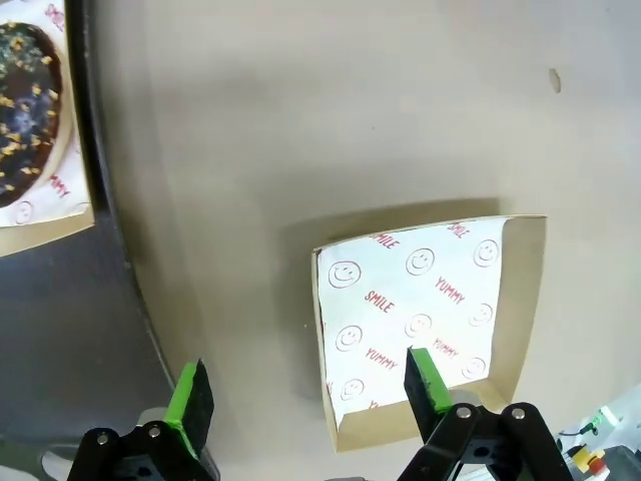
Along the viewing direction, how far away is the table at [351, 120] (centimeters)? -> Around 17.1 cm.
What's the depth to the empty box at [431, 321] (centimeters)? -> Around 21.6 cm.
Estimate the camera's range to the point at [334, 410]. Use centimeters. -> Around 22.5 cm.
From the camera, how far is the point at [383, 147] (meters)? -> Around 0.178 m.
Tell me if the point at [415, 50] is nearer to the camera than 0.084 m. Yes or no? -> No.
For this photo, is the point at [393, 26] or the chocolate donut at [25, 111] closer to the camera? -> The chocolate donut at [25, 111].
